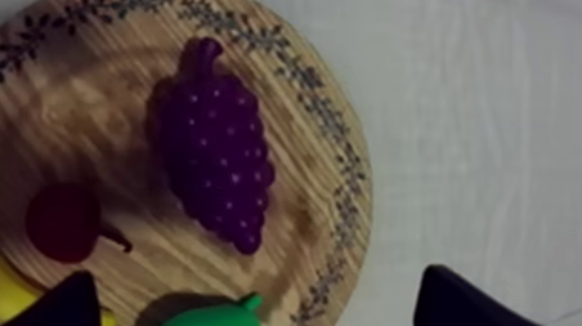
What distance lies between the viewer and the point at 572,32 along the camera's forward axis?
0.485 metres

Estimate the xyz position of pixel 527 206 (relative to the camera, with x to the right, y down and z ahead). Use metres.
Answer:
(0.241, 0.042, 0.464)

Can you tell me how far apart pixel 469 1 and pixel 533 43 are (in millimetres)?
96

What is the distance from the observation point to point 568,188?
491 millimetres

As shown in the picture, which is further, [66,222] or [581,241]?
[581,241]

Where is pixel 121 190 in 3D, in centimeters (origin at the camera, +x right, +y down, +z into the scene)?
(-11.3, 1.8, 32.0)

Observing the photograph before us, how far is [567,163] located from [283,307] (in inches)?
13.84

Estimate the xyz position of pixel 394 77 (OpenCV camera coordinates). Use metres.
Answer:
(0.084, -0.069, 0.394)

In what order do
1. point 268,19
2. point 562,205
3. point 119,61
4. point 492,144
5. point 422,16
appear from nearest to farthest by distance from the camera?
point 119,61 < point 268,19 < point 422,16 < point 492,144 < point 562,205

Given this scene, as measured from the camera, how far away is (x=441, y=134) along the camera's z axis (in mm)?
414

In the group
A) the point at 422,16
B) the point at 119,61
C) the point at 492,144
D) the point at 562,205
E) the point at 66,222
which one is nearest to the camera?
the point at 66,222

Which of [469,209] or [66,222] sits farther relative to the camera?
[469,209]

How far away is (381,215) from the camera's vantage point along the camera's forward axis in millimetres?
396

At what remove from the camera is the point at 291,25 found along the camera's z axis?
14.13 inches

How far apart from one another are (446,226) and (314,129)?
6.15 inches

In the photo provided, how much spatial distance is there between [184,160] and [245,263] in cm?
9.9

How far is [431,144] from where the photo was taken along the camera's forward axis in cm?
41.0

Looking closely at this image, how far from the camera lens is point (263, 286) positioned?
35.9 centimetres

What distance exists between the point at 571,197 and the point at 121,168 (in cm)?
46.3

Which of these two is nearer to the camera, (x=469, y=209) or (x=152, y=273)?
(x=152, y=273)

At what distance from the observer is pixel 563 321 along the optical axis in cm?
50.9

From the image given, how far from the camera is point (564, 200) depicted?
19.25 inches

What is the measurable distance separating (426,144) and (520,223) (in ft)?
0.489
